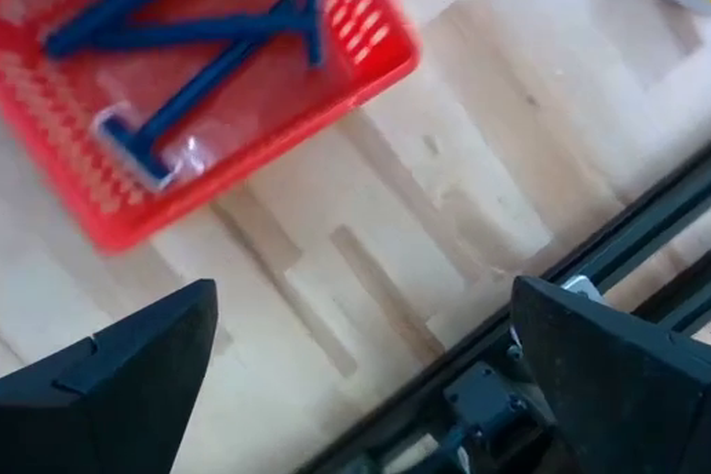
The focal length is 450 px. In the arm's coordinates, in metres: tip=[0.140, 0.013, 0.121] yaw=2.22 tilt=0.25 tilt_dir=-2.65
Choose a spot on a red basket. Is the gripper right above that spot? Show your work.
Red basket: pixel (281, 99)
Spot straight below the gripper: (340, 234)
Gap right in the picture ≈ -0.032 m
Gap up in the picture ≈ 0.071 m
Picture right, in the arm's axes = (cos(yaw), sin(yaw)) = (cos(2.22), sin(2.22)) = (-0.605, 0.797)
Picture up, in the arm's axes = (-sin(yaw), cos(yaw)) = (-0.797, -0.605)
Move = gap right · picture right + gap up · picture up = -0.032 · (-0.605, 0.797) + 0.071 · (-0.797, -0.605) = (-0.037, -0.068) m
Goal = tip + move = (0.140, 0.013) + (-0.037, -0.068) = (0.103, -0.055) m
Length of the move = √((-0.037)² + (-0.068)²) = 0.077 m
Lined up (within 0.02 m)? 0.077 ≥ 0.02, so no
